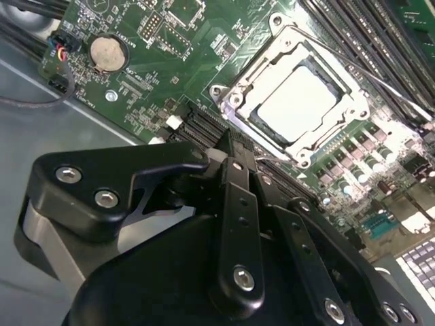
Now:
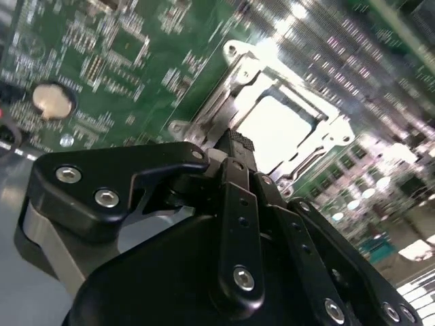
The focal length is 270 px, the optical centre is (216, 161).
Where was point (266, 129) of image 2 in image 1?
[298, 97]
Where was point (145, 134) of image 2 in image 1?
[184, 97]
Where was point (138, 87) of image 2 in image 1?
[187, 49]
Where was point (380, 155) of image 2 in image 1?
[390, 132]
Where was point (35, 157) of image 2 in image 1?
[79, 109]
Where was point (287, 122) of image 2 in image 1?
[316, 92]
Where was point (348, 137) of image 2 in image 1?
[365, 112]
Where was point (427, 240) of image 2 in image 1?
[427, 211]
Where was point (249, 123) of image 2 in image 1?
[284, 91]
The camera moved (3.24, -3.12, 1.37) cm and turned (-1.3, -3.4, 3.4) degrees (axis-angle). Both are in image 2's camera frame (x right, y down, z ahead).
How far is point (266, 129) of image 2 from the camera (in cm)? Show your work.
In image 1: (298, 97)
Lens distortion: small
With the camera's turn undone = (298, 97) rotated by (1.3, 3.4, -3.4) degrees = (312, 84)
Parallax in x = 312 − 266 = 46 px
Pixels from centre = 312 − 216 = 96 px
Depth = (focal length × move right − pixels from centre × move ahead) / parallax = (270 × 3.24 − 96 × 1.37) / 46 = (874.8 − 131.52) / 46 = 743.28 / 46 = 16.2 cm
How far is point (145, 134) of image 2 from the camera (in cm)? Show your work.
In image 1: (184, 97)
Lens distortion: small
With the camera's turn undone = (184, 97) rotated by (1.3, 3.4, -3.4) degrees = (196, 92)
Parallax in x = 196 − 145 = 51 px
Pixels from centre = 196 − 216 = -20 px
Depth = (focal length × move right − pixels from centre × move ahead) / parallax = (270 × 3.24 − (-20) × 1.37) / 51 = (874.8 − (-27.4)) / 51 = 902.2 / 51 = 17.7 cm
